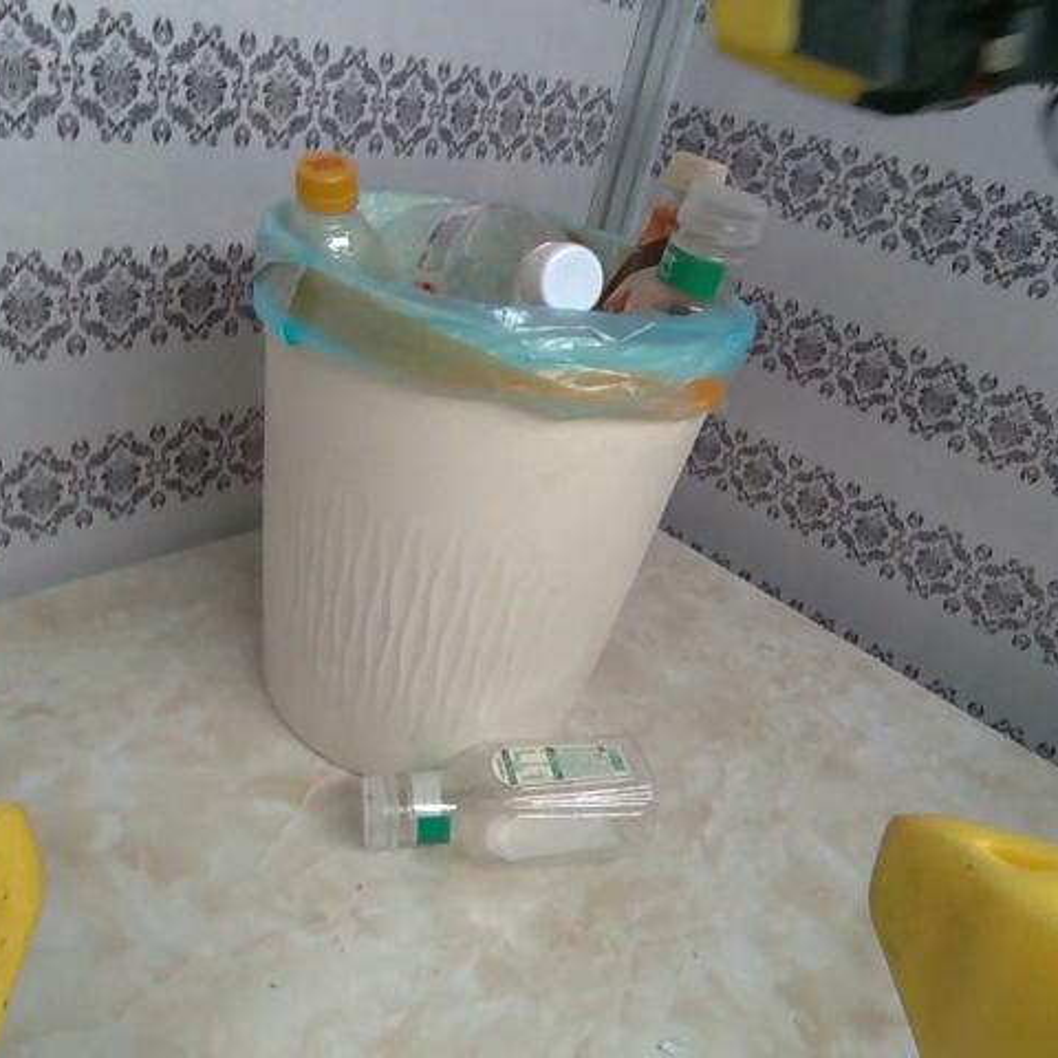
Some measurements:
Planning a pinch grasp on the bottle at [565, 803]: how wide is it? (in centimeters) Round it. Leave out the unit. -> 7
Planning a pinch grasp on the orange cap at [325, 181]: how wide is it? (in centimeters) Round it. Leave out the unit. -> 3
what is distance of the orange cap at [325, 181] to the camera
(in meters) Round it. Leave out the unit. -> 0.42
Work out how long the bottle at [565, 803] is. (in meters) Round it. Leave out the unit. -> 0.16
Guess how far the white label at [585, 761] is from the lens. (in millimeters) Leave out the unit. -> 489
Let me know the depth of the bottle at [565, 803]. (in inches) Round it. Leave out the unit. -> 19
